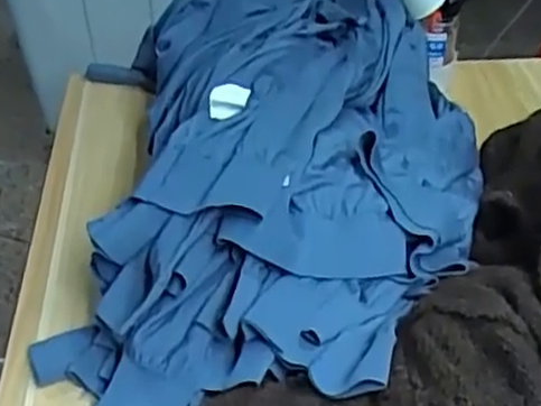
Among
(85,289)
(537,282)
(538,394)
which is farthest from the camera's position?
(85,289)

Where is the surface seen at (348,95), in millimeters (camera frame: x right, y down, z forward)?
(87, -119, 856)

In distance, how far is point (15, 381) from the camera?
736 mm

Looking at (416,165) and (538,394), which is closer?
(538,394)

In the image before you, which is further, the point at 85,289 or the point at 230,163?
the point at 85,289

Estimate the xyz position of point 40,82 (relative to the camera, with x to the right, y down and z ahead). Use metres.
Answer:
(-0.494, -0.259, 1.679)

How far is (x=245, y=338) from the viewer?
0.656 metres

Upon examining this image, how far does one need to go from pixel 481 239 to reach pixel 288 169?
23.7 centimetres

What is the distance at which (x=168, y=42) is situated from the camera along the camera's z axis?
1.019 metres

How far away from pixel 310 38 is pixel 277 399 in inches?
19.33

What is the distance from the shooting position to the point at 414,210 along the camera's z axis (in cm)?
74.6

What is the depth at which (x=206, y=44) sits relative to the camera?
939 mm

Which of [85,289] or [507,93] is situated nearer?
[85,289]

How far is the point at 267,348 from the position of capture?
0.654 meters

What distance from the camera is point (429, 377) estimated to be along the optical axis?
1.875 ft

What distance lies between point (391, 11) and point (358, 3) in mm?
44

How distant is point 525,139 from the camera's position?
2.981 ft

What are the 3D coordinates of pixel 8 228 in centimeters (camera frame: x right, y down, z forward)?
(-62.7, 6.0, 186.8)

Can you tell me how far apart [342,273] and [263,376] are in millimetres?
114

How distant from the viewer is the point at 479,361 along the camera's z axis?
1.919 feet

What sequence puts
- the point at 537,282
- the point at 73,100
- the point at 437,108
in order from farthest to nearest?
the point at 73,100 > the point at 437,108 > the point at 537,282

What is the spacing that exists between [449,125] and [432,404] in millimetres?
449

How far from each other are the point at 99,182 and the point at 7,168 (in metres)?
0.920
